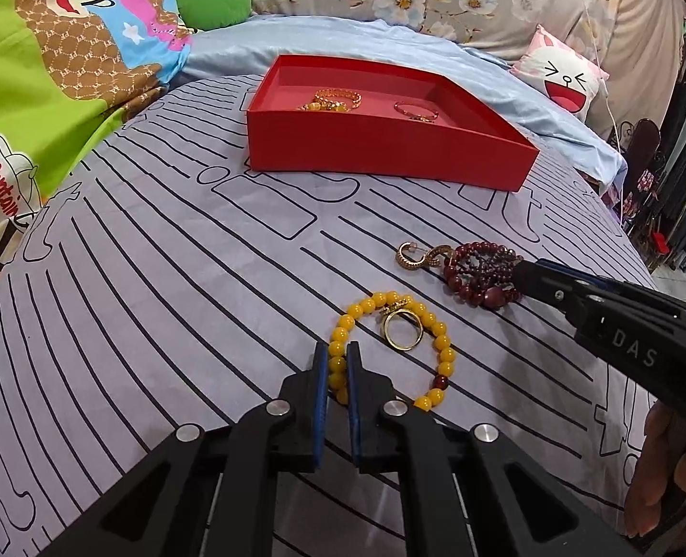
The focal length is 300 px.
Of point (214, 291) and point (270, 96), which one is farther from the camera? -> Point (270, 96)
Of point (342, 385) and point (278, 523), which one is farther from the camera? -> Point (342, 385)
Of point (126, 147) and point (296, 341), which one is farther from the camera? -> Point (126, 147)
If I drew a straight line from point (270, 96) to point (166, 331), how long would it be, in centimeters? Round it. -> Around 26 centimeters
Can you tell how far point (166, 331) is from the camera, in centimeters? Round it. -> Around 12 centimeters
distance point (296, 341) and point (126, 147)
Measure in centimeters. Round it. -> Around 27 centimeters
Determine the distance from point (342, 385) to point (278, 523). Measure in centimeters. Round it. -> Around 7 centimeters
